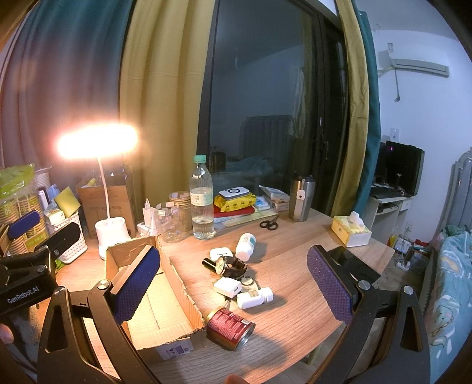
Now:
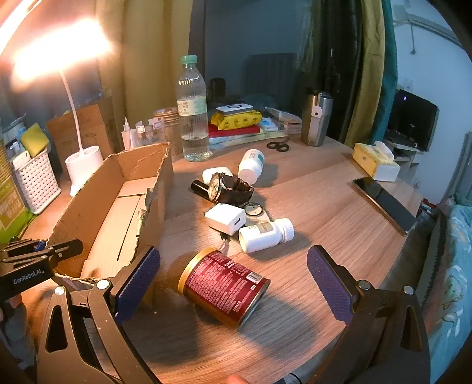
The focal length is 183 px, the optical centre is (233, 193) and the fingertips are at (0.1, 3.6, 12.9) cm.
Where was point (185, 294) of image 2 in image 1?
[207, 331]
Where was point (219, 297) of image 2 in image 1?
[226, 331]
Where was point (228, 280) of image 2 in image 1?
[231, 322]
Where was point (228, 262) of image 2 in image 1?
[231, 314]
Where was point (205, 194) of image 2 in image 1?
[213, 269]
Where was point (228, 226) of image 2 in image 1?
[229, 292]
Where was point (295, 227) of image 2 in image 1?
[275, 292]
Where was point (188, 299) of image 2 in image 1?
[207, 334]
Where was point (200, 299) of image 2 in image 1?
[215, 333]
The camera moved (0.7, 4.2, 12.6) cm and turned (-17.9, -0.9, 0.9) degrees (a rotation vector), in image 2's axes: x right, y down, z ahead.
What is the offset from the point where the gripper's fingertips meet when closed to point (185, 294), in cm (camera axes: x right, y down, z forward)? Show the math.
Match in image 1: (207, 331)
Lens distortion: too large to triangulate
Depth ≈ 13.3 cm
Right of the camera ≈ -4.0 cm
Down from the camera ≈ 8.5 cm
Offset = (right, down, depth) - fingertips = (-4.0, 8.5, 13.3) - (0.1, 3.6, 12.9) = (-4.1, 4.9, 0.4) cm
Would the fingertips close on that exact spot? no
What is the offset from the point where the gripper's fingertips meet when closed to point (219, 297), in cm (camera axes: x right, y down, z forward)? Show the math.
Match in image 1: (226, 331)
Lens distortion: too large to triangulate
Depth ≈ 11.9 cm
Right of the camera ≈ -1.0 cm
Down from the camera ≈ 7.7 cm
Offset = (right, down, depth) - fingertips = (-1.0, 7.7, 11.9) - (0.1, 3.6, 12.9) = (-1.1, 4.1, -1.0) cm
Would the fingertips close on that exact spot? no
